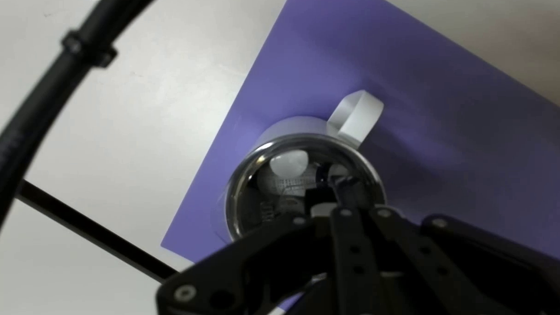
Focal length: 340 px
distance from camera to the dark lid at (286, 192)? about 18.8 centimetres
distance from camera to the spot at pixel (436, 54)? about 24.8 centimetres
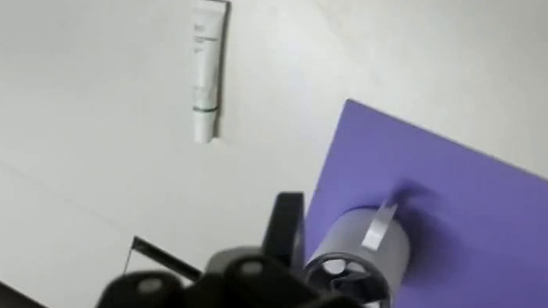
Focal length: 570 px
distance from camera to the lid at (353, 284)? about 49.5 centimetres
distance from camera to the white tube at (207, 61)? about 56.9 centimetres
